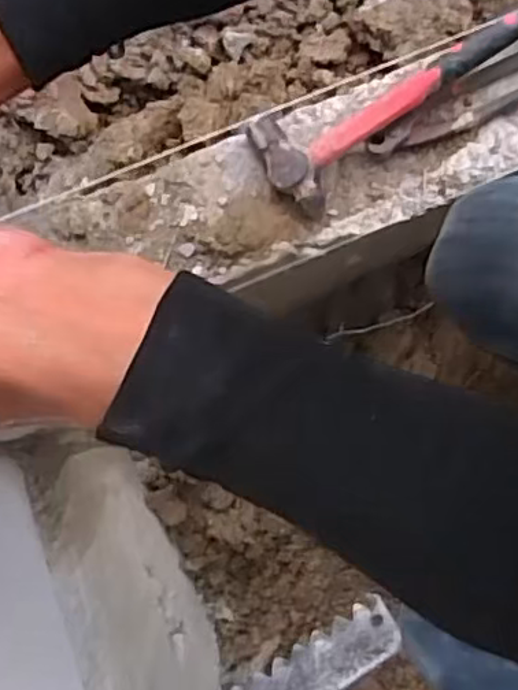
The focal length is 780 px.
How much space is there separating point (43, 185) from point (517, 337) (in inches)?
17.39

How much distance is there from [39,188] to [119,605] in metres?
0.368

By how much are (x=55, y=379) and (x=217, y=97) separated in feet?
1.751

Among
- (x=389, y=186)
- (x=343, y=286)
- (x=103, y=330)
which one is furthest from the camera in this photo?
(x=343, y=286)

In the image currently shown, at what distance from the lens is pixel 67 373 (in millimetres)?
251

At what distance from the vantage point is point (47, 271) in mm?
266

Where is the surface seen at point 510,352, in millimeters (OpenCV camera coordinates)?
(182, 5, 548)

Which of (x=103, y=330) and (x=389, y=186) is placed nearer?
(x=103, y=330)

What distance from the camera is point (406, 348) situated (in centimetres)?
78.8

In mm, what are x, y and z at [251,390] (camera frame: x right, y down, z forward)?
(-2, 14, 262)

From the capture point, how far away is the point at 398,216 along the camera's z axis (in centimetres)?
64.2

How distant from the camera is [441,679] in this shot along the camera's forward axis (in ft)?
1.275

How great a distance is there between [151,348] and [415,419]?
0.322 ft

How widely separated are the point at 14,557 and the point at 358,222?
361 millimetres

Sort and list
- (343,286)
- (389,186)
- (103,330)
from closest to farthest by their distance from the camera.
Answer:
(103,330) → (389,186) → (343,286)

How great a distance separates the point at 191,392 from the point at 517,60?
0.503 m

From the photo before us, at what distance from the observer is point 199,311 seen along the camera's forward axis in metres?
0.280

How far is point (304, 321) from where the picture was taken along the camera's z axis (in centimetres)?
79.8

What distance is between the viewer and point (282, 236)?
2.115 feet

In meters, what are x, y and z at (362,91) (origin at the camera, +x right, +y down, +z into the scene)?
(0.090, -0.220, 0.650)

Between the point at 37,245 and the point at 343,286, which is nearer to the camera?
the point at 37,245

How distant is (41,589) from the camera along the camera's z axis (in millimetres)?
600
